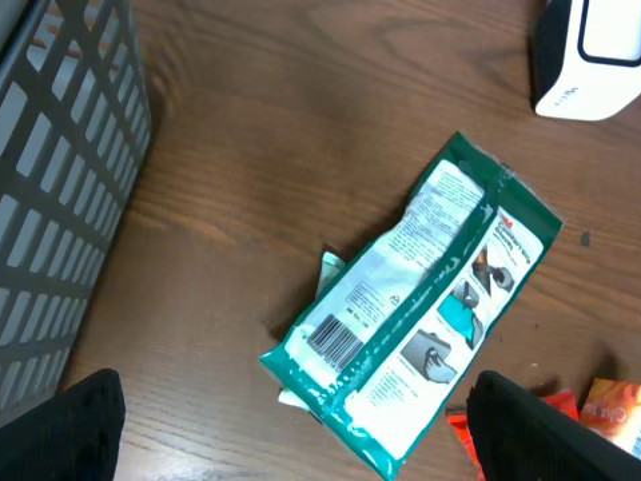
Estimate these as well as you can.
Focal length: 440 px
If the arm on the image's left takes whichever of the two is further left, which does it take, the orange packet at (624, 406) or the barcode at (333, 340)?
the barcode

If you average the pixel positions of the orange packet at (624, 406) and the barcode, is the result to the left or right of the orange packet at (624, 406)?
left

